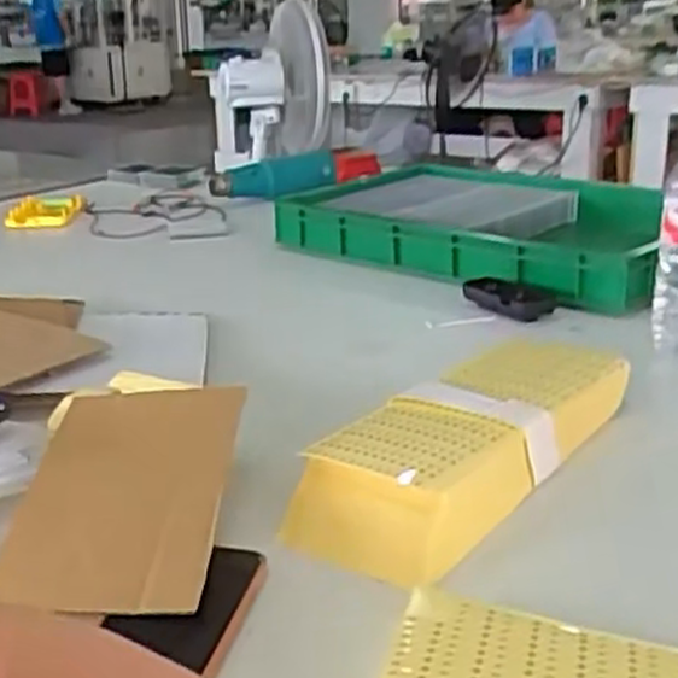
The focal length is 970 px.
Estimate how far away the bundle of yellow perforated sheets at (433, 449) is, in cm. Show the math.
Edge pixels: (282, 540), (629, 363)
True size ≈ 30.4 cm
Apparent size = sqrt((629 - 282)^2 + (540 - 363)^2) = 390 px
Distance = focal length * true size / apparent size = 970 * 30.4 / 390 = 75.6 cm
